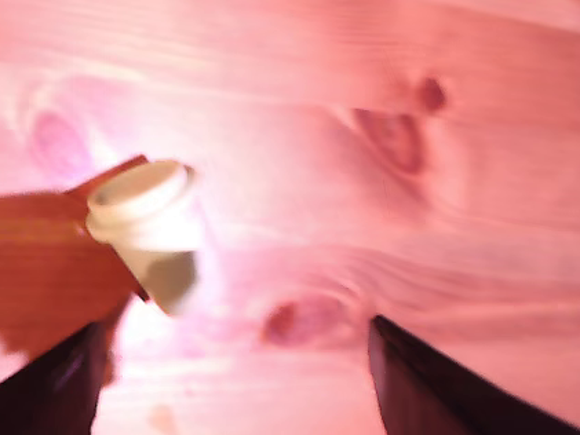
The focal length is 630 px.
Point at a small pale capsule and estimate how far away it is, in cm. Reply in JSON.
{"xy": [149, 229], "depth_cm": 17.9}
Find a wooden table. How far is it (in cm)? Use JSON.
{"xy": [316, 29], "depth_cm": 23.2}
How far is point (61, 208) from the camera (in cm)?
19.6
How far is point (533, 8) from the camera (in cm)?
27.6
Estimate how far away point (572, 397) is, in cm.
28.8
